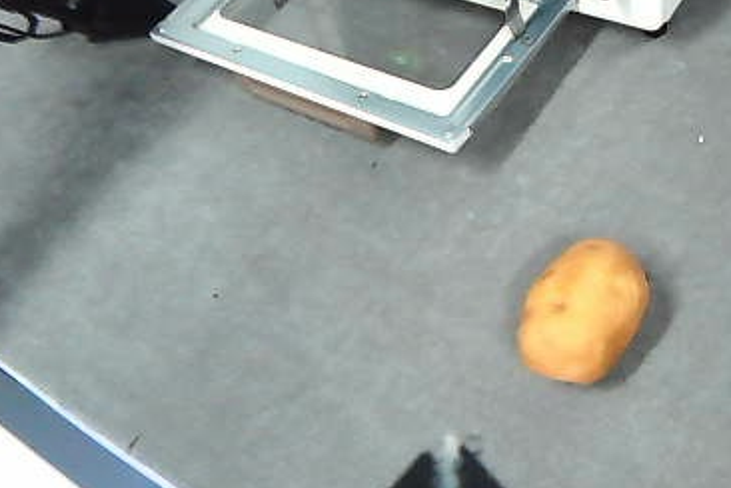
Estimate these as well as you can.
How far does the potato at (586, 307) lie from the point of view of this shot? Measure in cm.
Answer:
About 48.1 centimetres from the camera.
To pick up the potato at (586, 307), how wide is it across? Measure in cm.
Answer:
Approximately 6.1 centimetres.
